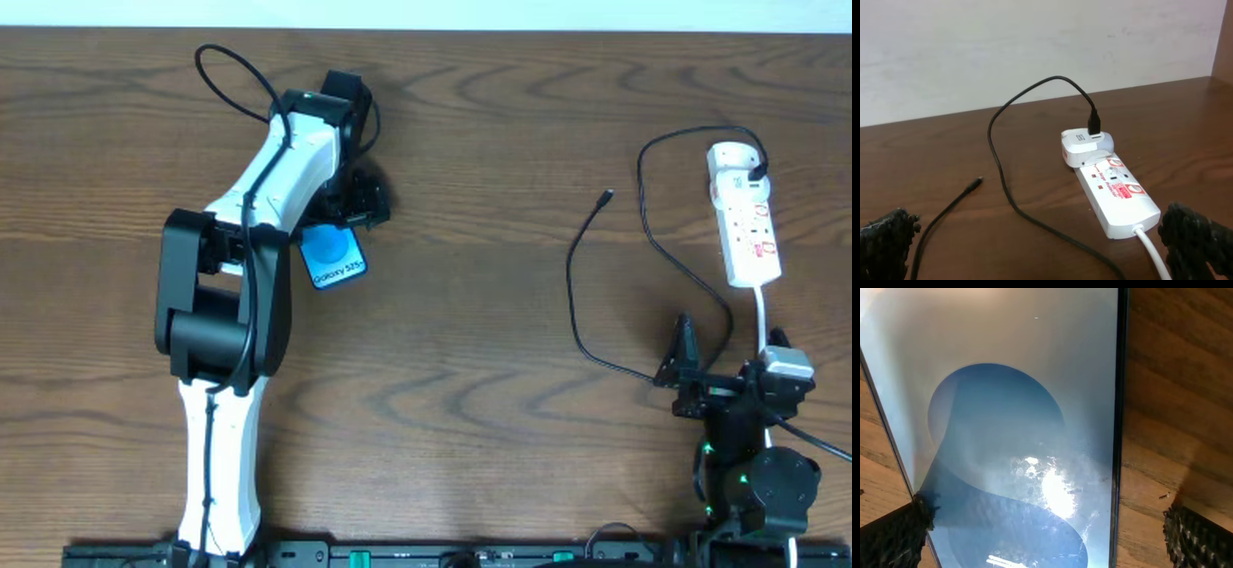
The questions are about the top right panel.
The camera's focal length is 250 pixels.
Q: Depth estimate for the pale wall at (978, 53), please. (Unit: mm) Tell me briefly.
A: 542 mm, roughly.
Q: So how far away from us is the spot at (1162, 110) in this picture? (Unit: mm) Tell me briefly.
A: The camera is 544 mm from the spot at (1162, 110).
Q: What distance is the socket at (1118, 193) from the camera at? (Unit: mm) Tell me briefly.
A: Roughly 308 mm from the viewpoint.
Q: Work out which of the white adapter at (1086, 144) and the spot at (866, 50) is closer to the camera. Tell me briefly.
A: It looks like the white adapter at (1086, 144) is nearer.
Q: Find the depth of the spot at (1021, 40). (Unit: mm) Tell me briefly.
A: The spot at (1021, 40) sits about 546 mm away.
